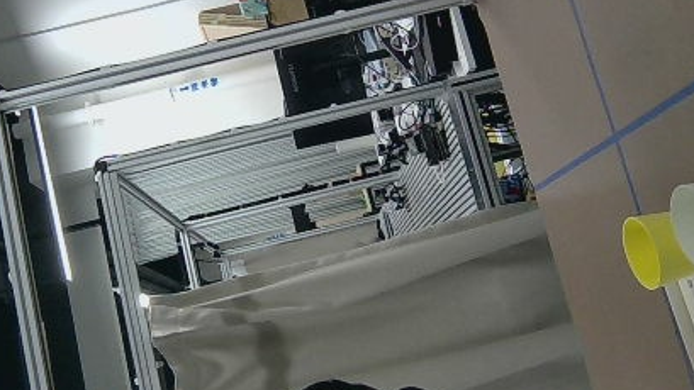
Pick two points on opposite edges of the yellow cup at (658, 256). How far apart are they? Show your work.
Physical span ≈ 6.9 cm
Edges: (638, 216), (670, 280)
Apparent span = √((670 - 638)² + (280 - 216)²) = 72 px
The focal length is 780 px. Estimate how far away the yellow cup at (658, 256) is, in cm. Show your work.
Distance from the camera = focal length · physical span / apparent span = 780 · 6.9 / 72 = 74.8 cm
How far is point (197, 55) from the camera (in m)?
1.443
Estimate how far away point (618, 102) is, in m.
0.968
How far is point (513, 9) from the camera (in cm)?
126.6
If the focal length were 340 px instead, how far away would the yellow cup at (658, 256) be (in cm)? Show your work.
Distance from the camera = focal length · physical span / apparent span = 340 · 6.9 / 72 = 32.6 cm
